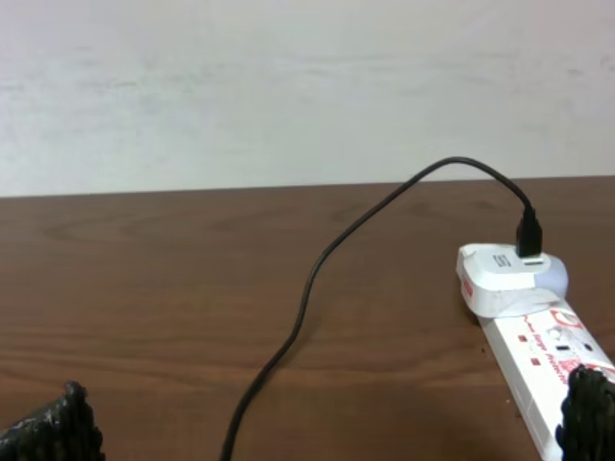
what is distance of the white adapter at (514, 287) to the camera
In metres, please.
Roughly 0.32 m
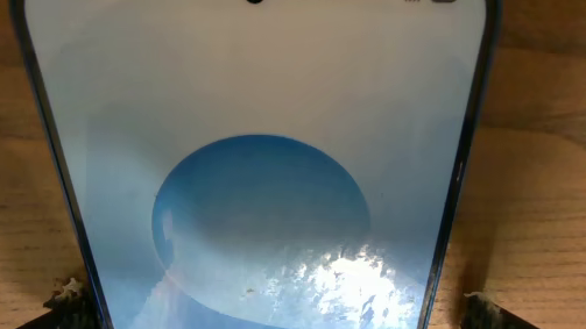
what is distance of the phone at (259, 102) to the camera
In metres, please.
Roughly 0.07 m
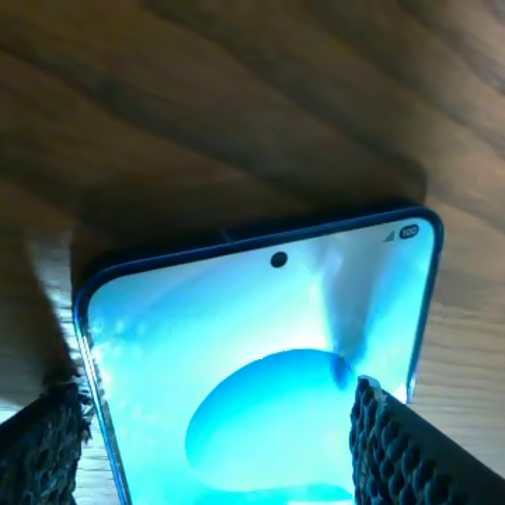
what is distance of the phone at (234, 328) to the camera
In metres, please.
Roughly 0.09 m
